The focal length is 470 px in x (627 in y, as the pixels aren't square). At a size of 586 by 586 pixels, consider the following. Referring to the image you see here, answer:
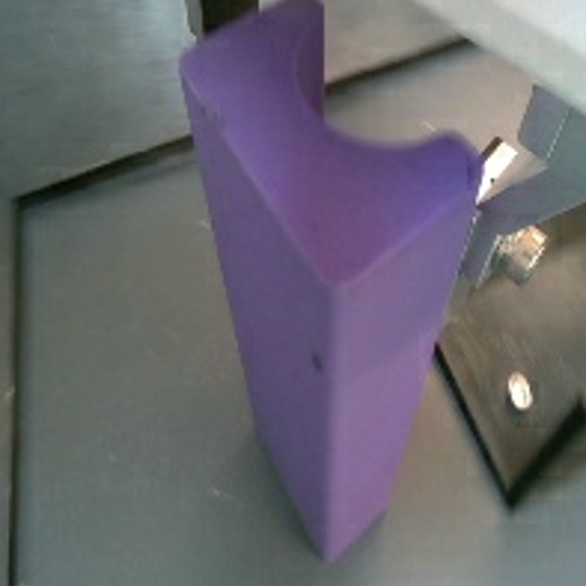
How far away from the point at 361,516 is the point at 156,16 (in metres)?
0.251

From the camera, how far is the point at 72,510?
210mm

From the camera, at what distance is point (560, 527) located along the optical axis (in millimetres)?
196

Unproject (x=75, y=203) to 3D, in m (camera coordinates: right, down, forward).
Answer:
(-0.137, -0.042, 0.293)

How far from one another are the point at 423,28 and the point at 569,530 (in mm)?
253

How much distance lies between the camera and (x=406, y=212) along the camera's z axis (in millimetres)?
78

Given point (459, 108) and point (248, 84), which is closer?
point (248, 84)

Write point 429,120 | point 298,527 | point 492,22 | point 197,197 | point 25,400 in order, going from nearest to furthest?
point 492,22 → point 298,527 → point 25,400 → point 197,197 → point 429,120

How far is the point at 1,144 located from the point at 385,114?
244 mm

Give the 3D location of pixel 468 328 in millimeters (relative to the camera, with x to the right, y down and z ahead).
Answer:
(88, 13, 232)

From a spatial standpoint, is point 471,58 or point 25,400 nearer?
point 25,400

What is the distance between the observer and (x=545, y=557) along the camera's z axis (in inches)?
7.53

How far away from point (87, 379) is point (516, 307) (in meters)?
0.220

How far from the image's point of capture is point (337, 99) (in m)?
0.324

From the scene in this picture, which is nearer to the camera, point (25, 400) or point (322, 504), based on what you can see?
point (322, 504)

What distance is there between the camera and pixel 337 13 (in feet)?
1.023

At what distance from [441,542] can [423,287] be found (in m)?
0.136

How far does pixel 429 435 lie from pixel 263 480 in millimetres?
78

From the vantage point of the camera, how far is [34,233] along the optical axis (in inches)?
11.16

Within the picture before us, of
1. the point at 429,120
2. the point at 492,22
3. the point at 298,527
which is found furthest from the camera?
the point at 429,120

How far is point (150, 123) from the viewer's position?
29.7cm

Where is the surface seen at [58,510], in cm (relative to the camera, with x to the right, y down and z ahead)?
(-10.7, 7.4, 21.0)

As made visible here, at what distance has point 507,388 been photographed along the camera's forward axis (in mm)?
217
